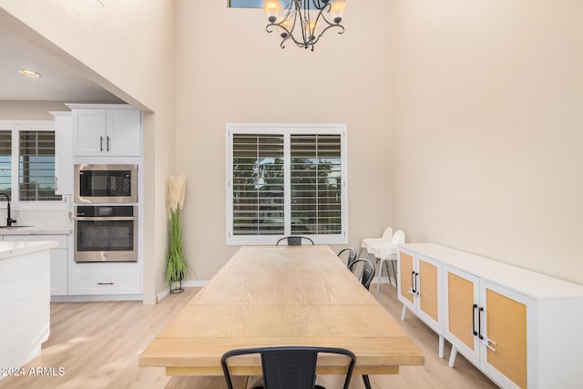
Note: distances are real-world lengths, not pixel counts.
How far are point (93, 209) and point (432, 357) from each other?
12.5ft

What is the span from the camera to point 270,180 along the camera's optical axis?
4.34 metres

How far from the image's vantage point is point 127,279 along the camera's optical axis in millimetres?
3605

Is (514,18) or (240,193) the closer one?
(514,18)

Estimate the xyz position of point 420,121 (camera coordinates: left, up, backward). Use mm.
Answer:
(-1519, 859, -3588)

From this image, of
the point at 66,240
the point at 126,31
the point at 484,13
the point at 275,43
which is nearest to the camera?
the point at 484,13

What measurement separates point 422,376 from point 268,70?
156 inches

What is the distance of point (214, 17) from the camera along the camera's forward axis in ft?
14.1

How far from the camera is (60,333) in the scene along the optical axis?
110 inches

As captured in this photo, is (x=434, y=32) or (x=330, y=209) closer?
(x=434, y=32)

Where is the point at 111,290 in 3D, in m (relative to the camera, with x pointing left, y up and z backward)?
(2.12, -1.13, -3.59)

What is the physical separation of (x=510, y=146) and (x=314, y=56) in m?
3.00

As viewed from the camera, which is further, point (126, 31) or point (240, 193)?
point (240, 193)

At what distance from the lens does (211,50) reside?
4312mm

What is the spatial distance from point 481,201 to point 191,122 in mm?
3628

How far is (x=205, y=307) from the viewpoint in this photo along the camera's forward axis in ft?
4.58

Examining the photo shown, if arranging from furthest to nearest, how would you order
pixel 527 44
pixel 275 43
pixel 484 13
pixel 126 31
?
1. pixel 275 43
2. pixel 126 31
3. pixel 484 13
4. pixel 527 44

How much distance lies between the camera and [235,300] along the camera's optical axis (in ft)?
4.90

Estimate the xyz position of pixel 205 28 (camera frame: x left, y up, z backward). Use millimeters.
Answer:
(1216, 2341, -4301)

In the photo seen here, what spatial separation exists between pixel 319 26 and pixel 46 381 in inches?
192

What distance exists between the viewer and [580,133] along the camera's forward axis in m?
1.68

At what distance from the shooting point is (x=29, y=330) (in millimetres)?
2311

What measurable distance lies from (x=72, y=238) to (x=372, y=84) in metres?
4.37
